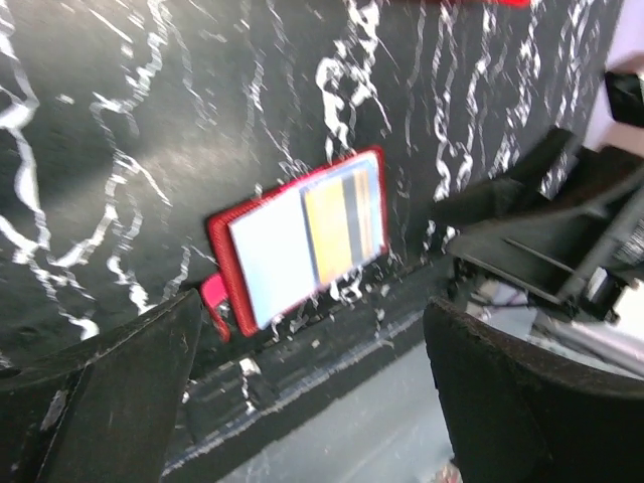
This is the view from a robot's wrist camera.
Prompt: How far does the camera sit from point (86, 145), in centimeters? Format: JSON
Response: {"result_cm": 19.8}

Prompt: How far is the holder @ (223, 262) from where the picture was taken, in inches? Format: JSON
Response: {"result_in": 10.5}

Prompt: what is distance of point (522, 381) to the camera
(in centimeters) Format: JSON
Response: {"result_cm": 7.3}

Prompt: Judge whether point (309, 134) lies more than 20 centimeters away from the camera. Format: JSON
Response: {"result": true}

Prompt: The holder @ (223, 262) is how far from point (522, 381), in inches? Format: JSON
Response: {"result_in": 8.6}

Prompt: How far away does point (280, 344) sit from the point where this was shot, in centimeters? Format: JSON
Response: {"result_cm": 34.5}

